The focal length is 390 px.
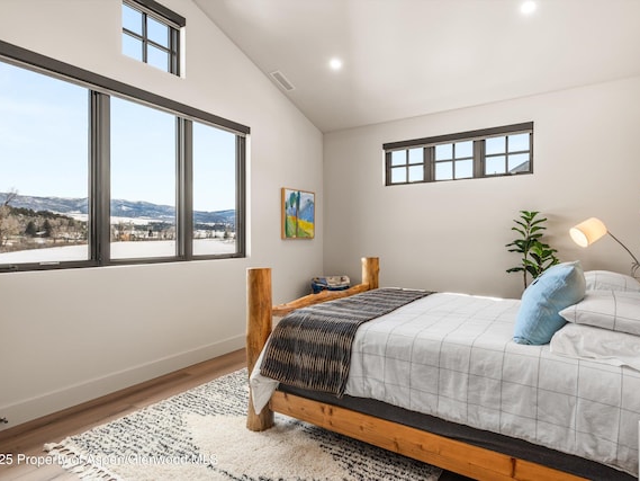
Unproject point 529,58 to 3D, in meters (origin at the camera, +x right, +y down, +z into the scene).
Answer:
(1.96, -1.70, 3.54)

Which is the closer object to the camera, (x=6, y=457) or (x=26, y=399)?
(x=6, y=457)

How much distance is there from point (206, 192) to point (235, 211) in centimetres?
42

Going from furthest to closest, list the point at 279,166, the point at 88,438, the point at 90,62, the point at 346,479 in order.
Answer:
the point at 279,166, the point at 90,62, the point at 88,438, the point at 346,479

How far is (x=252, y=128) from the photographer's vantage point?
14.1ft

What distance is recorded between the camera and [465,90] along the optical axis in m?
4.09

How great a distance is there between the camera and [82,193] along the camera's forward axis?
291 cm

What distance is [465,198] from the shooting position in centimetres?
436

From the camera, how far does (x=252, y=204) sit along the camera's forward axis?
4.25m

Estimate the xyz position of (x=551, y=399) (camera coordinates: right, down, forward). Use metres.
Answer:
(0.90, 0.62, 1.47)

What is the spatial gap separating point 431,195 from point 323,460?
3.36 m

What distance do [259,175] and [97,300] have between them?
212 centimetres

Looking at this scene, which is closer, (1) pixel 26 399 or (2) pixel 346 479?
(2) pixel 346 479

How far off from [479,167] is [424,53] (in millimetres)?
1418

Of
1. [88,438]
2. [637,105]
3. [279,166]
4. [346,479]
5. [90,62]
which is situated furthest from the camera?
[279,166]

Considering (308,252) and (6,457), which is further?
(308,252)

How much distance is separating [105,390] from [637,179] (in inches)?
192

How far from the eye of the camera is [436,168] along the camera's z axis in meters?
4.64

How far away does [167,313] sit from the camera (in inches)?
133

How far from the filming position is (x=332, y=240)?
5.37 meters

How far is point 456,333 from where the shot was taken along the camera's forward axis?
6.06 feet

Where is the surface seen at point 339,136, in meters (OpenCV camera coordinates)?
(0.27, -1.43, 5.32)

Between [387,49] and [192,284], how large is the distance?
9.72ft
